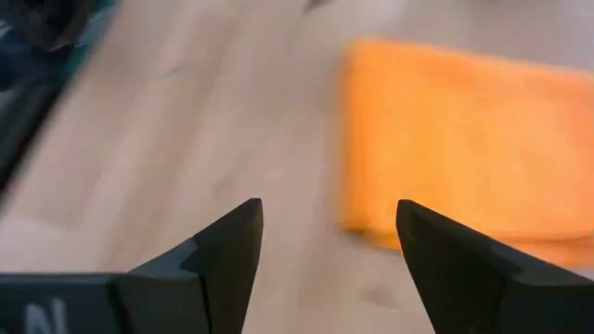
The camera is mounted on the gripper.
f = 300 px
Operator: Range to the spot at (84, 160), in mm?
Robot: 189 mm
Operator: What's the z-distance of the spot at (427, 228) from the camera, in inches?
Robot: 3.4 in
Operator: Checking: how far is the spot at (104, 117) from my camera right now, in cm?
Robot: 19.7 cm
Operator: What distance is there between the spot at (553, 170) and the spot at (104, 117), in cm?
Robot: 32.2 cm
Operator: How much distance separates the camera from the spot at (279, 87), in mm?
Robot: 216 mm
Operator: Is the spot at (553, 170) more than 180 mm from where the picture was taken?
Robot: yes
